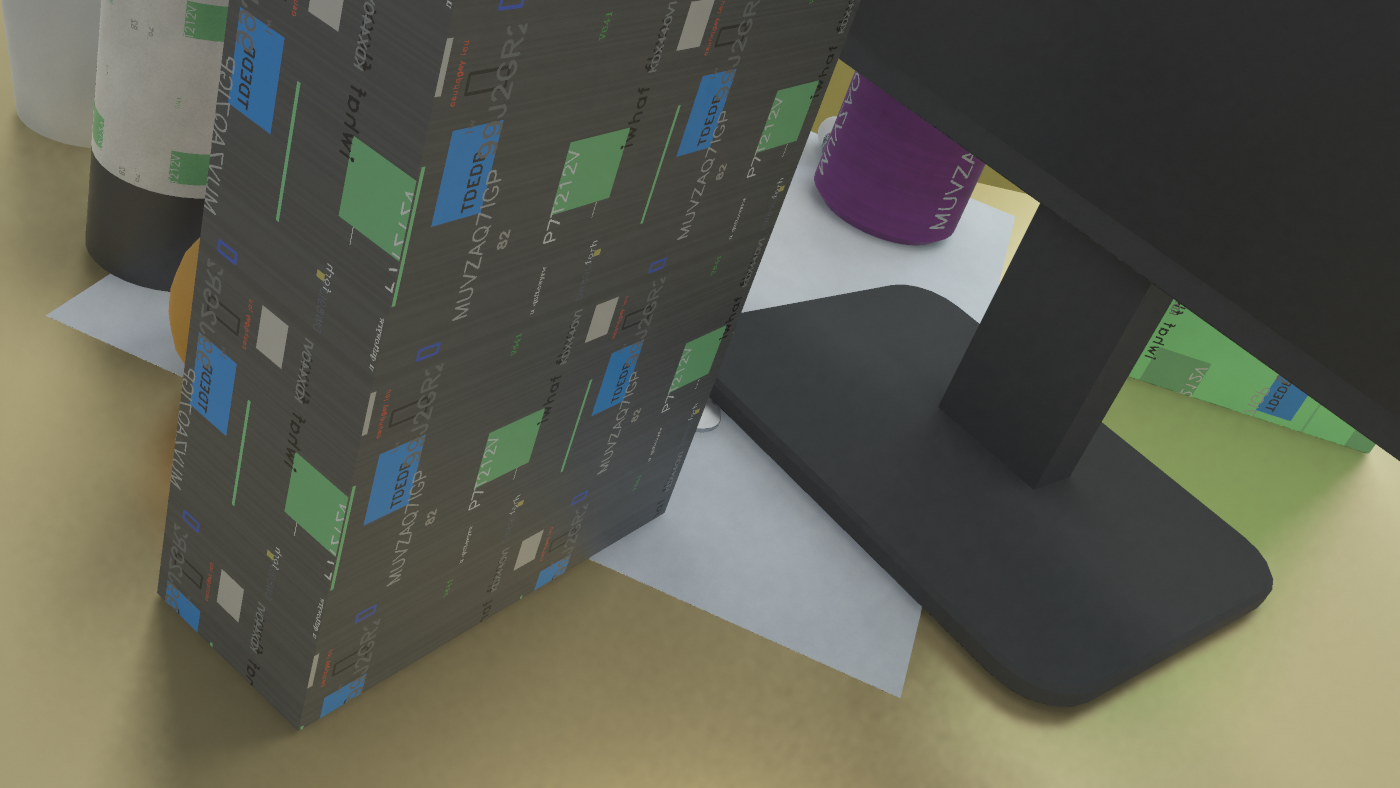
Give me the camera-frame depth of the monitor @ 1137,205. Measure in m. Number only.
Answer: 0.493
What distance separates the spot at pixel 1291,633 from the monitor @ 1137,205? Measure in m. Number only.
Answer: 0.188
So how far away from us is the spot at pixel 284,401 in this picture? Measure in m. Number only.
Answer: 0.331
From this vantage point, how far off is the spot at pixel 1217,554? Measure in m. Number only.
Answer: 0.562
